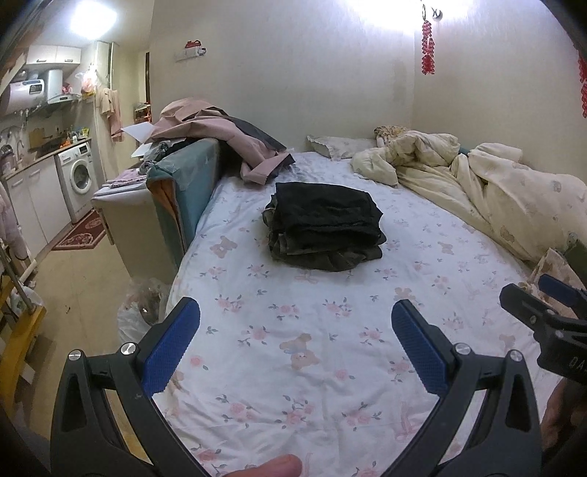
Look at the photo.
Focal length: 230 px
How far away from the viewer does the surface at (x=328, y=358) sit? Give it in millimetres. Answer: Its depth is about 302 mm.
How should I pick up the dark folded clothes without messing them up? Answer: Slide a support under the whole stack and lift it level so the folds stay in place.
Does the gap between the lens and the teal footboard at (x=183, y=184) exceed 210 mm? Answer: Yes
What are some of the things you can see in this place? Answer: Bed, dark folded clothes, cream blanket, washing machine, small rug, red hanging decorations
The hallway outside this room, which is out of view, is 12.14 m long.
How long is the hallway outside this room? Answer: The hallway outside this room is 12.14 m long.
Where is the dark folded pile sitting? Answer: The dark folded pile is on the bed, on top of the floral sheet.
